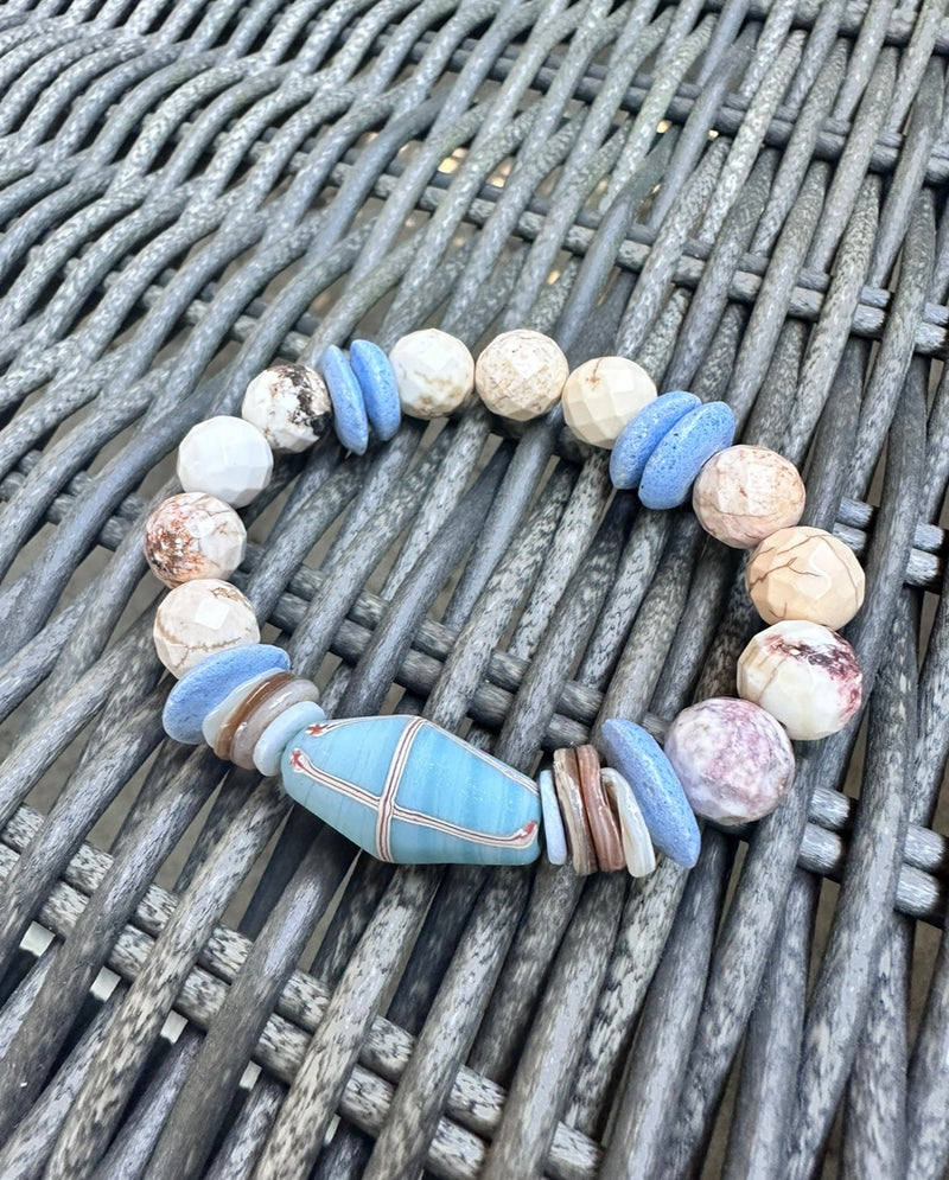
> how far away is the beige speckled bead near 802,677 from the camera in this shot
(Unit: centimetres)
~12.6 centimetres
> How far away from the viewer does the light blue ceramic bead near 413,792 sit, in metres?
~0.122 metres
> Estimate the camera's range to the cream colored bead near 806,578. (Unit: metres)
~0.130 metres
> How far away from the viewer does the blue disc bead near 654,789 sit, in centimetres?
~12.1 centimetres
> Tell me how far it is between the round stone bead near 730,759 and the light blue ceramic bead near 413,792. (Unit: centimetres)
~3.0 centimetres
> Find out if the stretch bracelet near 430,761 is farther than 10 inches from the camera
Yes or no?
no
